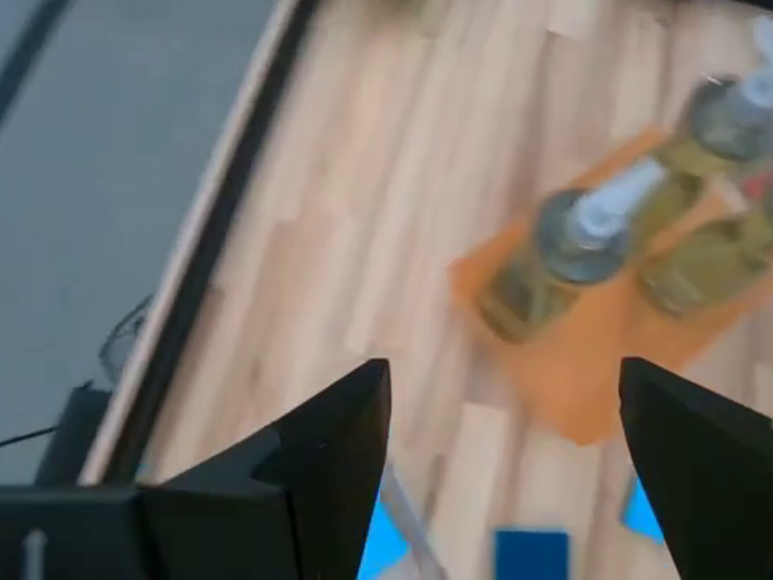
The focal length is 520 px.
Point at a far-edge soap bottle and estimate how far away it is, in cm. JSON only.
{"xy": [577, 250], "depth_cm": 29.5}
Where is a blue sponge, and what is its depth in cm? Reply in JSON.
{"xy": [530, 550], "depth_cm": 43.9}
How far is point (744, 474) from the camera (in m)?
0.067
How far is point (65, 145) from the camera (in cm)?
134.9
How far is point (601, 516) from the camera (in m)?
0.459
